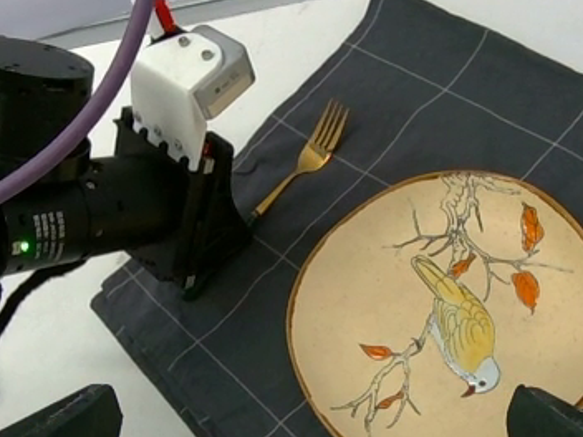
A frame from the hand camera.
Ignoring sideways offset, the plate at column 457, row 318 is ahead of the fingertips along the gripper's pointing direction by 18.1 centimetres.
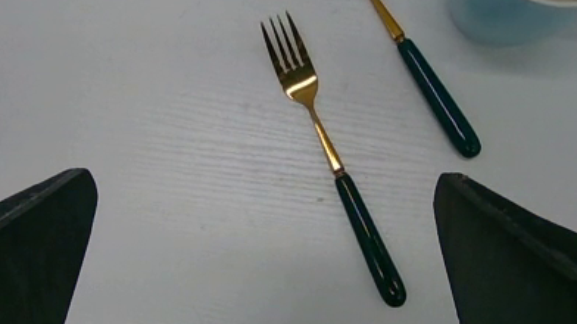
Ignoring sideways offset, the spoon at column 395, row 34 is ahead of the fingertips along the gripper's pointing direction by 19.3 centimetres.
